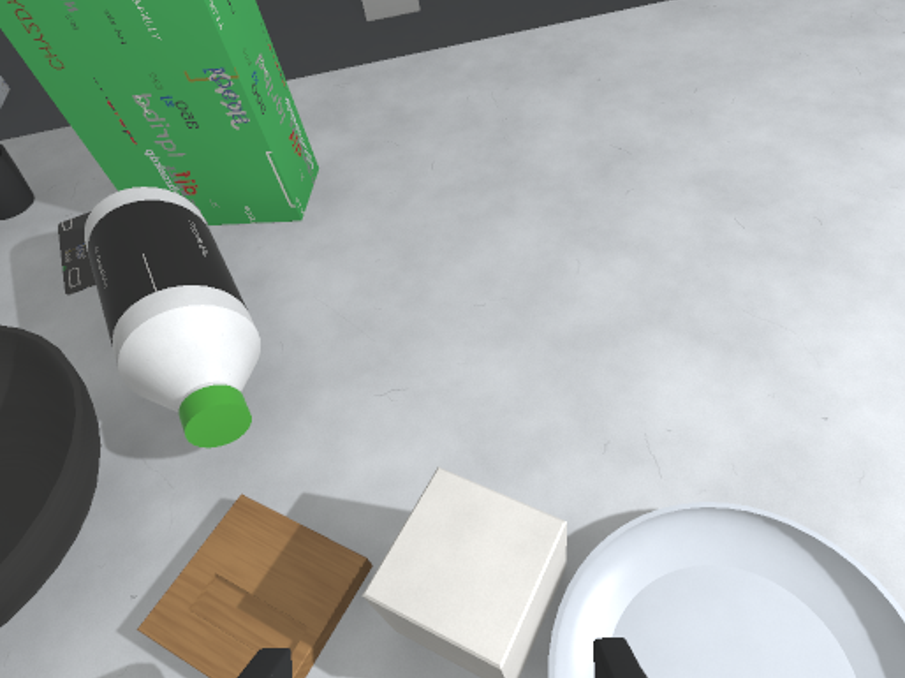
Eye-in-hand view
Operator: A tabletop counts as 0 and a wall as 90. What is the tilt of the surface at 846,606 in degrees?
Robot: 25
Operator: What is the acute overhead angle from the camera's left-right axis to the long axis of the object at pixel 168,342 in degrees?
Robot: 62
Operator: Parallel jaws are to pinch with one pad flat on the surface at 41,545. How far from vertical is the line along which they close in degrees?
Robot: 77
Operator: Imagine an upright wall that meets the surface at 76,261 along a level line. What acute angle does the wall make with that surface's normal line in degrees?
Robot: 0
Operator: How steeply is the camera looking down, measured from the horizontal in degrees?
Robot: 50
